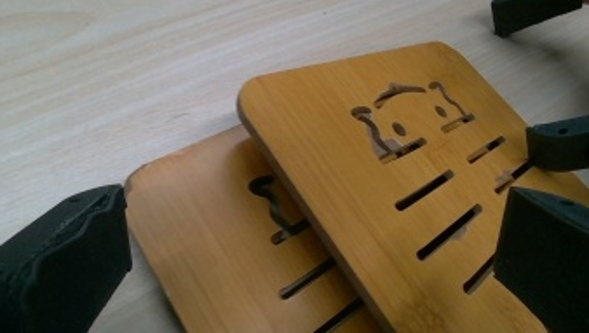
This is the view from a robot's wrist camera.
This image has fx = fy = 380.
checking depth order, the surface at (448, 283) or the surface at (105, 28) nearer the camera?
surface at (448, 283)
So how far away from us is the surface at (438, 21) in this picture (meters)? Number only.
0.215
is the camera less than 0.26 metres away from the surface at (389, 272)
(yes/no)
yes
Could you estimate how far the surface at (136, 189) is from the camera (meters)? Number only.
0.113
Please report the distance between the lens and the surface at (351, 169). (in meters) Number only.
0.126
